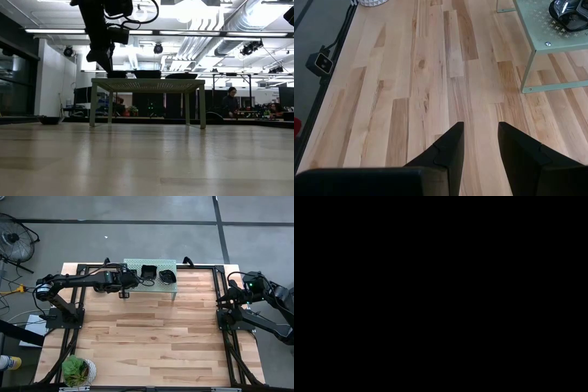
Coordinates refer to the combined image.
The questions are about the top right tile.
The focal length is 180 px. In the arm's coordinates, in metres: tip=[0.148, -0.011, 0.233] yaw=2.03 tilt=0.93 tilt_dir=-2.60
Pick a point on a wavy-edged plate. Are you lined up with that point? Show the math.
Wavy-edged plate: pixel (577, 12)
Going straight down, the gripper lands at: (486, 181)
Offset right in the picture ≈ 0.164 m
Offset up in the picture ≈ 0.231 m
Picture right, in the arm's axes = (cos(yaw), sin(yaw)) = (cos(2.03), sin(2.03)) = (-0.443, 0.896)
Picture up, in the arm's axes = (-sin(yaw), cos(yaw)) = (-0.896, -0.443)
Move = offset right × picture right + offset up × picture up = 0.164 × (-0.443, 0.896) + 0.231 × (-0.896, -0.443) = (-0.280, 0.045) m
New position = tip + move = (0.148, -0.011) + (-0.280, 0.045) = (-0.132, 0.034) m
Distance to move = √((-0.280)² + 0.045²) = 0.284 m
Lined up (within 0.02 m)? 0.284 ≥ 0.02, so no
